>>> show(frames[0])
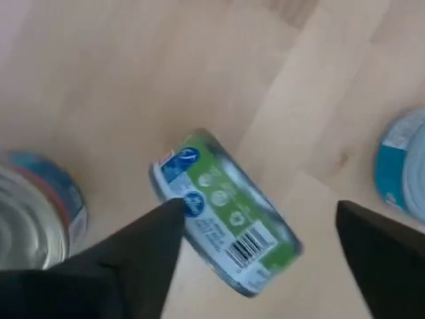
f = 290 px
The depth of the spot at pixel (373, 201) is 20.6 centimeters.
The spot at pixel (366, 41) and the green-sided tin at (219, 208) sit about 15.9 centimeters from each other.
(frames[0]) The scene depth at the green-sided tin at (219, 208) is 10.6 centimeters.
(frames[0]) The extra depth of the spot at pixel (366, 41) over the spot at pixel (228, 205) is 7.7 centimeters.
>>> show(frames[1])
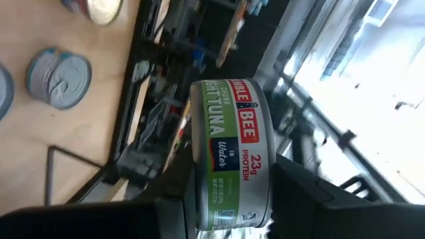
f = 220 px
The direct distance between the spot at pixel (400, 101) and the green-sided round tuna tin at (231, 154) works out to 324.6 centimeters.
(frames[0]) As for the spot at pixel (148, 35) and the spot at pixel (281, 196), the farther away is the spot at pixel (281, 196).
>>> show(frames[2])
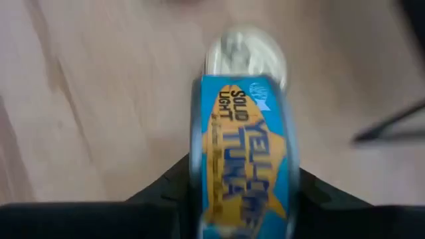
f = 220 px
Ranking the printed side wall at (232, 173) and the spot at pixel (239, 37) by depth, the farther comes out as the spot at pixel (239, 37).
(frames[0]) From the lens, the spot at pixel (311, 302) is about 22.0 centimeters away.
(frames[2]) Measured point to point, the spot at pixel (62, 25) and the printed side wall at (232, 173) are 22.4 centimeters apart.
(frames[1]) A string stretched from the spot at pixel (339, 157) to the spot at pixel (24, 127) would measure 252.2 centimeters.
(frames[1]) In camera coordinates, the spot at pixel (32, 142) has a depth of 33.0 centimeters.
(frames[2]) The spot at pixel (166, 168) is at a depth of 20.5 centimeters.
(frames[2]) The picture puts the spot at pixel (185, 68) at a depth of 22.7 centimeters.
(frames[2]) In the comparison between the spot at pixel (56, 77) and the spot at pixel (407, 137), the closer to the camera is the spot at pixel (56, 77).
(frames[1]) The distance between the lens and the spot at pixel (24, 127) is 30.2 centimeters.
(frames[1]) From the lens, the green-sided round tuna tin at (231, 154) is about 8.7 centimeters away.
